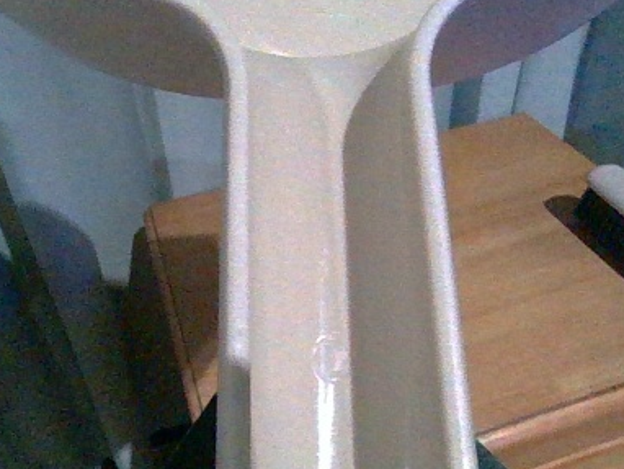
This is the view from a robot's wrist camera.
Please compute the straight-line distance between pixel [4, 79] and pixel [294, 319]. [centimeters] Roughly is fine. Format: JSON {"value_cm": 54}
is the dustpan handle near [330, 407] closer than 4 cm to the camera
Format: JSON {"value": false}
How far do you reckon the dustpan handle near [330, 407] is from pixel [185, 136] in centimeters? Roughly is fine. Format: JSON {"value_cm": 66}
